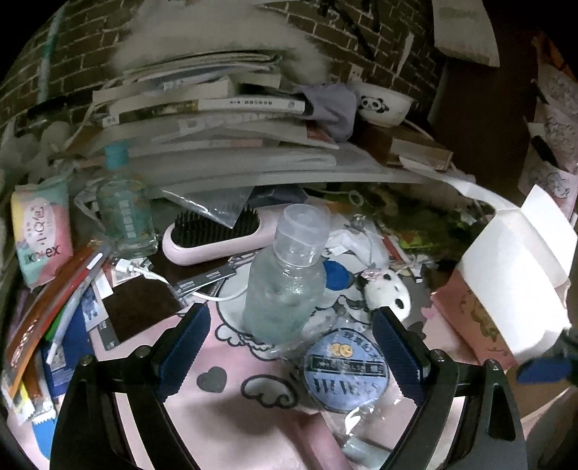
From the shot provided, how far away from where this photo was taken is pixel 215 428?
0.334 feet

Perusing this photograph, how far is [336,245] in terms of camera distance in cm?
26.7

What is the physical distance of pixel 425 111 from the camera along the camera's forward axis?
22.97 inches

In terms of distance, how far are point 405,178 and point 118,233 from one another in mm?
362

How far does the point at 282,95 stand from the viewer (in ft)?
0.80

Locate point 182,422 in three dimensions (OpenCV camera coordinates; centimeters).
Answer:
(-6.9, 11.4, 9.8)

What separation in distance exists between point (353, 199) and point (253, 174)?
0.632 feet

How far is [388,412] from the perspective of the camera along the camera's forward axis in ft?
0.42

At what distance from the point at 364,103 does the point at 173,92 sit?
0.856 feet

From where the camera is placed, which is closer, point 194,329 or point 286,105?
point 194,329

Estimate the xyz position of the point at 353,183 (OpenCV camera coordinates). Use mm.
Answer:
(111, -109, 359)

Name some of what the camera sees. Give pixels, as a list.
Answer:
- upright clear bottle (285, 278)

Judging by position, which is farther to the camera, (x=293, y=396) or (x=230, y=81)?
(x=230, y=81)

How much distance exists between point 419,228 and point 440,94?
65.0 cm

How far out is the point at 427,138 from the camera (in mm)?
313

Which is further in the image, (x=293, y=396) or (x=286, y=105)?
(x=286, y=105)

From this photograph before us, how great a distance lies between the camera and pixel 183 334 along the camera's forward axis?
82 mm

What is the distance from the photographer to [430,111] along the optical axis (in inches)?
23.01
